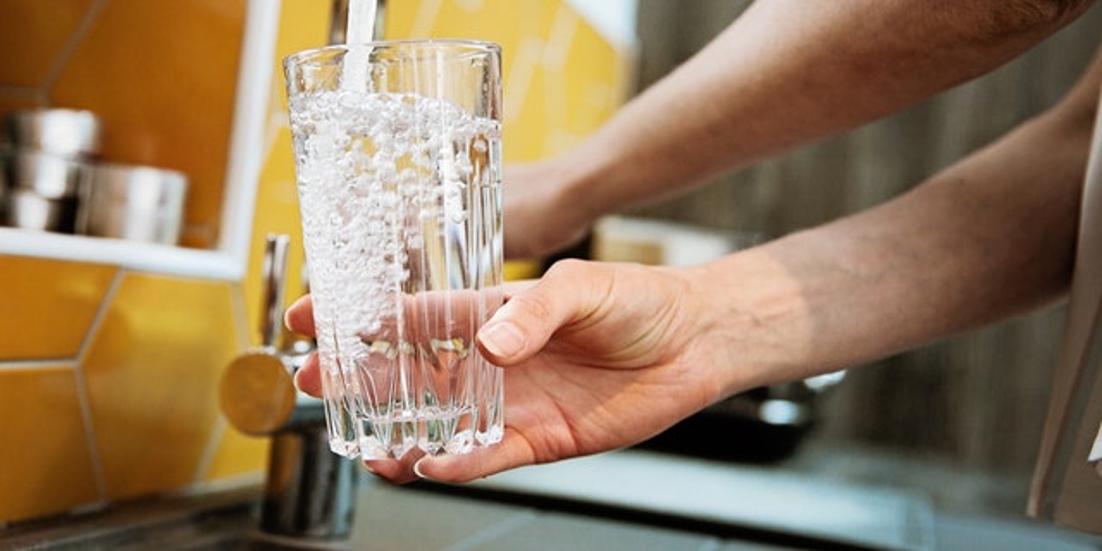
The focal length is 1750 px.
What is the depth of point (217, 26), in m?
0.85
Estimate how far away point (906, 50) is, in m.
0.74
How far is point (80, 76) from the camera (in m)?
0.85
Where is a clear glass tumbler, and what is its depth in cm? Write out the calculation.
Location: (402, 240)
Endpoints: (391, 43), (412, 446)
Size in the image = √((412 − 391)² + (446 − 43)²) = 404 px
Actual size ≈ 14.3 cm
Depth = focal length × actual size / size in the image = 1750 × 14.3 / 404 = 61.9 cm
